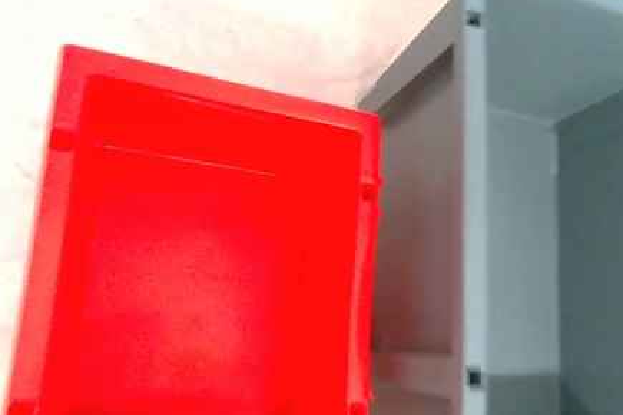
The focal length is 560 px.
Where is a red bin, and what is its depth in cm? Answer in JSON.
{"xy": [188, 291], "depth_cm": 27.0}
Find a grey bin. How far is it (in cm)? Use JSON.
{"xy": [587, 235], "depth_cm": 34.3}
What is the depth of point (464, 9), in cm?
21.7
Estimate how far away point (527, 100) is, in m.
0.346
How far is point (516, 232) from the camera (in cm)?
35.5
